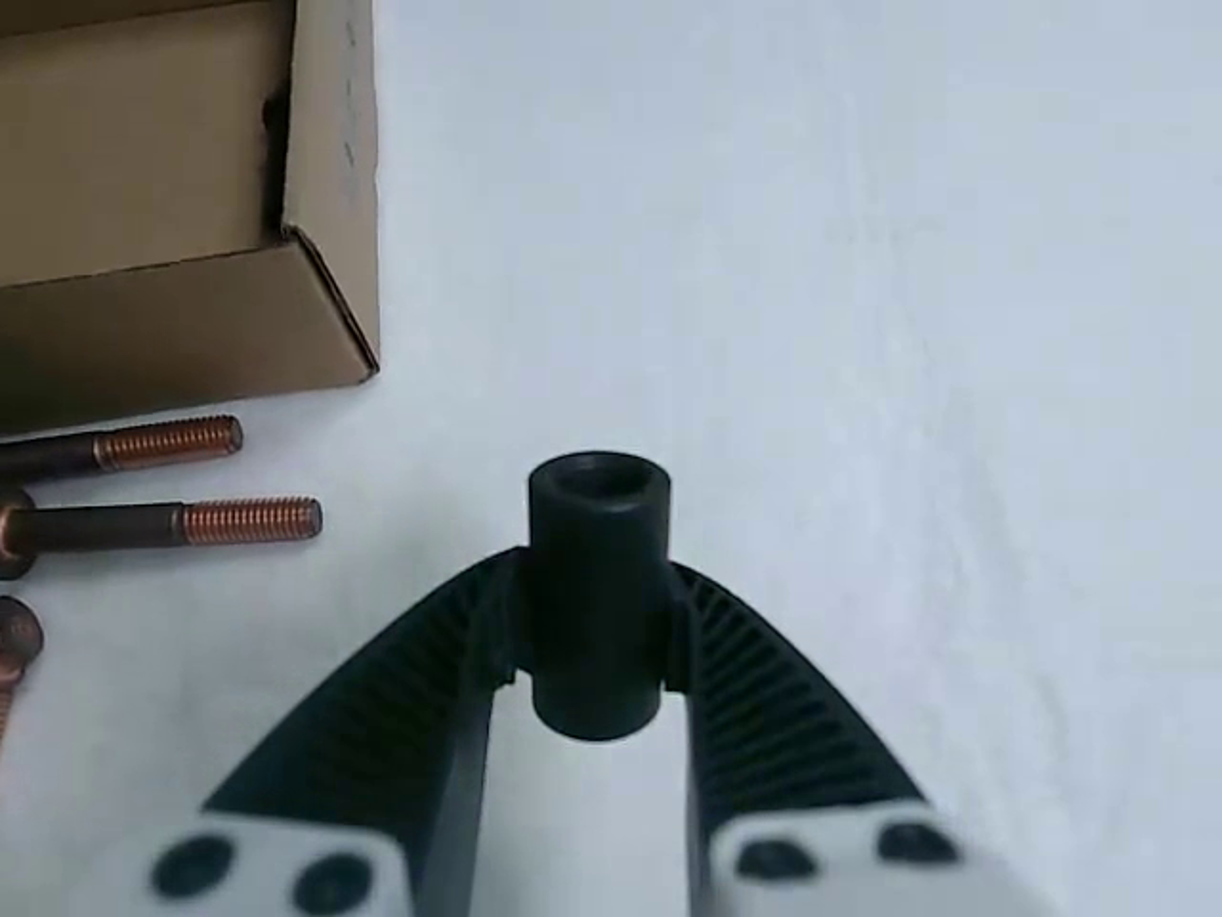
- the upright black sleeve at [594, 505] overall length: 4.1 cm
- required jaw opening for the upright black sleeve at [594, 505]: 2.2 cm
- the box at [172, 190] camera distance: 23.1 cm
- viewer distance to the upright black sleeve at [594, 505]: 11.0 cm
